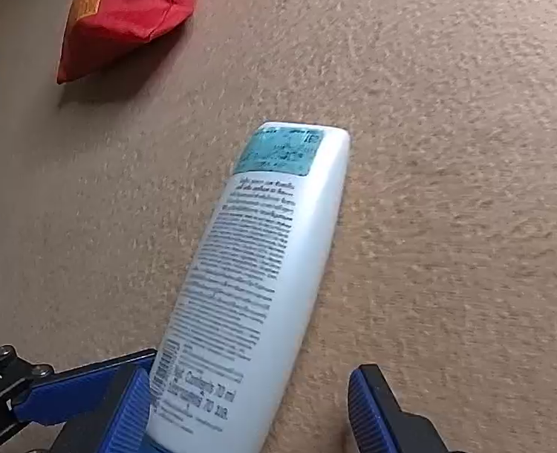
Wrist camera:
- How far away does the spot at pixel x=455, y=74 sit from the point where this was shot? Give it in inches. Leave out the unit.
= 5.9
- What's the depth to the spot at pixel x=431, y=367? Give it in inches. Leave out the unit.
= 4.9
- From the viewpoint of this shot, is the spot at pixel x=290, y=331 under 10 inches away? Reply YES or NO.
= YES
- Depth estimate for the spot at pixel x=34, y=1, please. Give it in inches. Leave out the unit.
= 16.4
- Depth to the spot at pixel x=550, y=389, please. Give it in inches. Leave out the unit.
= 4.1
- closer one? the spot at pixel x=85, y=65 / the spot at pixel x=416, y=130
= spot at pixel x=416, y=130
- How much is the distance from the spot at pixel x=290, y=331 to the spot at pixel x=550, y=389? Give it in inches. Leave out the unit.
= 3.1
